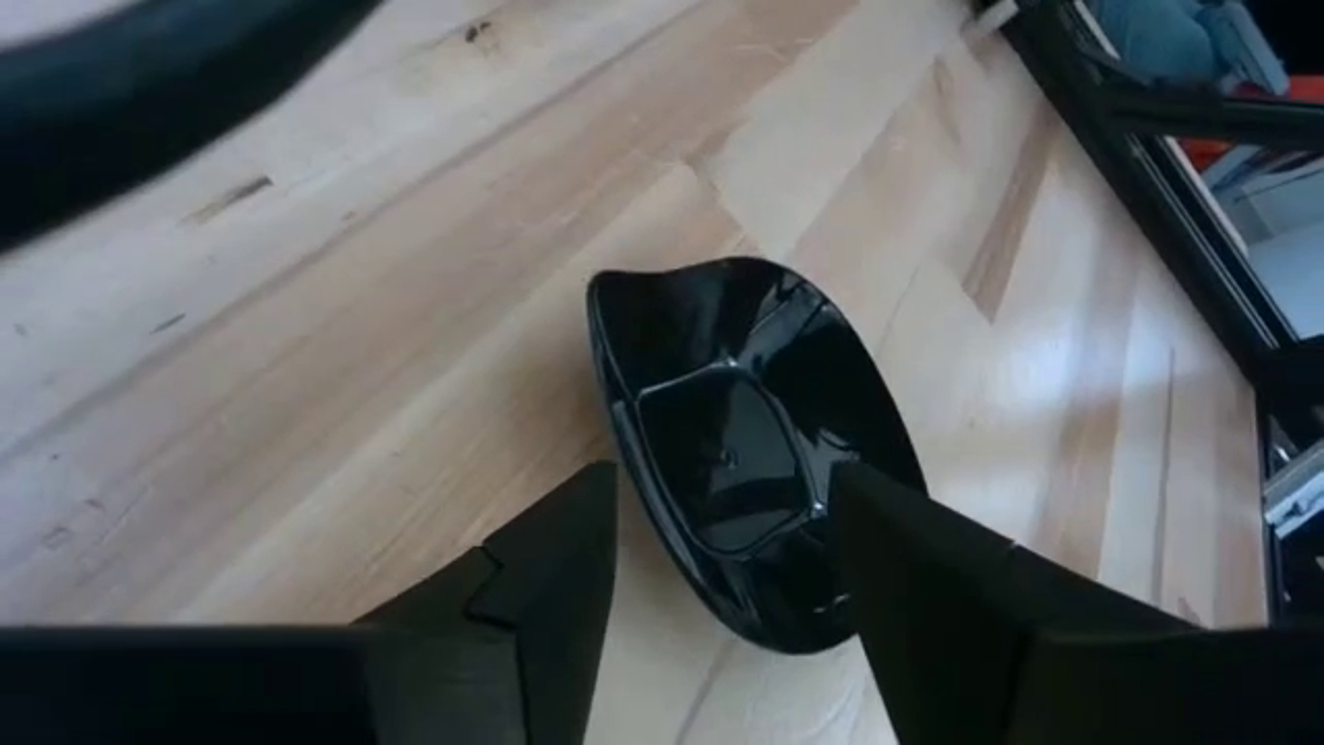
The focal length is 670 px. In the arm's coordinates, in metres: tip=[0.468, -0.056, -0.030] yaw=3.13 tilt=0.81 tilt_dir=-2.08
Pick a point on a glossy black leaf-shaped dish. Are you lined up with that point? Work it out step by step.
Glossy black leaf-shaped dish: pixel (747, 396)
Spot straight below the gripper: (654, 517)
Gap right in the picture: about 0.029 m
Gap up in the picture: about 0.032 m
Picture right, in the arm's axes = (cos(yaw), sin(yaw)) = (cos(3.13), sin(3.13)) = (-1.000, 0.012)
Picture up, in the arm's axes = (-sin(yaw), cos(yaw)) = (-0.012, -1.000)
Move = gap right * picture right + gap up * picture up = 0.029 * (-1.000, 0.012) + 0.032 * (-0.012, -1.000) = (-0.029, -0.032) m
New position = tip + move = (0.468, -0.056) + (-0.029, -0.032) = (0.439, -0.088) m
Distance to move = sqrt((-0.029)^2 + (-0.032)^2) = 0.043 m
Lined up (within 0.02 m)? 0.043 >= 0.02, so no
